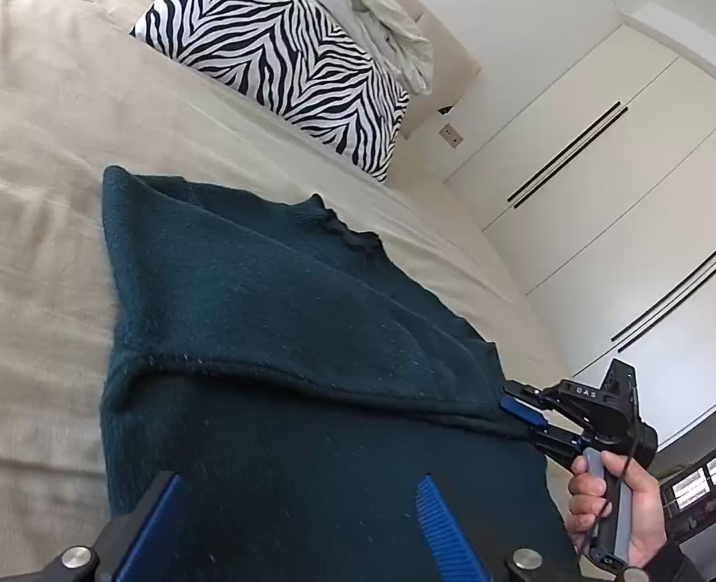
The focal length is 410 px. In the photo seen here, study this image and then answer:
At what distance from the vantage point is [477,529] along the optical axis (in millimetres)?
79

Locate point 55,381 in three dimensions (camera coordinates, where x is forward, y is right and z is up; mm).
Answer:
(125, -118, -32)

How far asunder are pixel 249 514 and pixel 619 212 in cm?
209.4

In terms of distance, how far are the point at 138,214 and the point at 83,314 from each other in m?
0.08

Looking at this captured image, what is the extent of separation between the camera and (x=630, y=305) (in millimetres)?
1560

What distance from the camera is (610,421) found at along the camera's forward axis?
300 millimetres

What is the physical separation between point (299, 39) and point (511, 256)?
5.403ft

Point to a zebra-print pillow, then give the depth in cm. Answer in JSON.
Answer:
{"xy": [280, 59], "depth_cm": 63.9}

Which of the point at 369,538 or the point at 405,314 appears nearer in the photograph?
the point at 369,538

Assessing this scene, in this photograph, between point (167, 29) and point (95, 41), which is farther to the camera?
point (167, 29)

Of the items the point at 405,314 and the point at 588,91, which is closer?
the point at 405,314

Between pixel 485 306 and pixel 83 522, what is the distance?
70.8 cm

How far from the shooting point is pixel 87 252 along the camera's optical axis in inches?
7.09

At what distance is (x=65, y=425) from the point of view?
118mm

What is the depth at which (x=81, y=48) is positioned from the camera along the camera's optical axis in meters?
0.34

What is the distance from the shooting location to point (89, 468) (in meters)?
0.12

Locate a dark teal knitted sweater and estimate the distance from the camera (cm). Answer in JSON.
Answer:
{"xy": [287, 373], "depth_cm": 21.0}

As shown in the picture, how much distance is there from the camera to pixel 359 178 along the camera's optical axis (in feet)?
2.40

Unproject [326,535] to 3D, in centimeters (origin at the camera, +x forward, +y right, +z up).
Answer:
(16.8, -1.2, -11.5)
